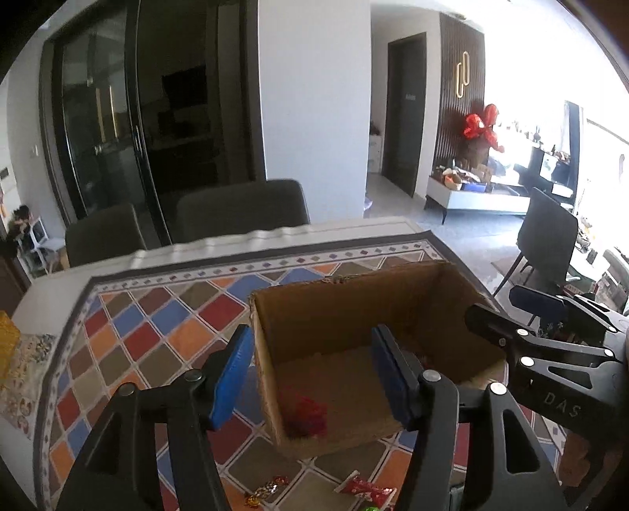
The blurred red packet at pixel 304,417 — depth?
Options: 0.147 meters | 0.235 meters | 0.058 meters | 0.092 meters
0.235 meters
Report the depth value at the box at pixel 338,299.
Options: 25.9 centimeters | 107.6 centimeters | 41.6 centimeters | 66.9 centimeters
25.9 centimeters
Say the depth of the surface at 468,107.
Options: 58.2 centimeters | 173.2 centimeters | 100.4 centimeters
173.2 centimeters
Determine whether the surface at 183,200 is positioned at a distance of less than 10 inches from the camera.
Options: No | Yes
No
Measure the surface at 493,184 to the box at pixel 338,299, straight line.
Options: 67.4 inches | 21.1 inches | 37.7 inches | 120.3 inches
120.3 inches
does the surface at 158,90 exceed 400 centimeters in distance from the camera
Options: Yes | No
No
